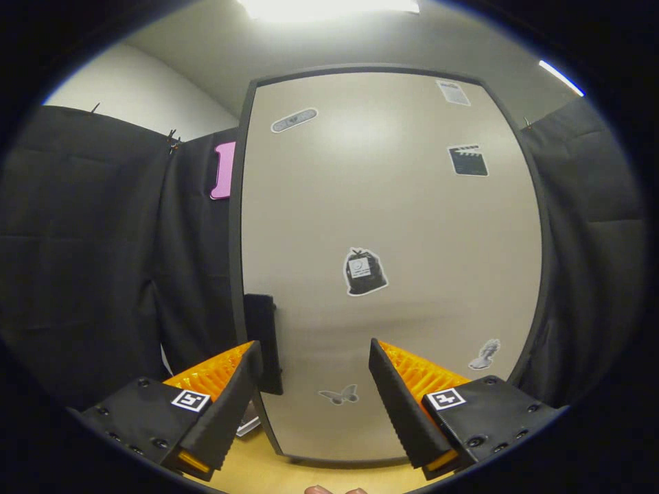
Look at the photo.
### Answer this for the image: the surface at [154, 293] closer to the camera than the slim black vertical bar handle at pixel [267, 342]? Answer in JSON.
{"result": false}

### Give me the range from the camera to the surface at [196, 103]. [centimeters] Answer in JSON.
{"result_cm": 176.9}

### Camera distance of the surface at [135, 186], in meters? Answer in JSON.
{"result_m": 0.767}

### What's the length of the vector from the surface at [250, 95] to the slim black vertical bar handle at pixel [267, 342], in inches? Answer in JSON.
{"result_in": 15.0}

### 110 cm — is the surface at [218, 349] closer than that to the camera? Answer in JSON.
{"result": true}

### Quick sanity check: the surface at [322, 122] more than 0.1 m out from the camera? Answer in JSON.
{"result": true}

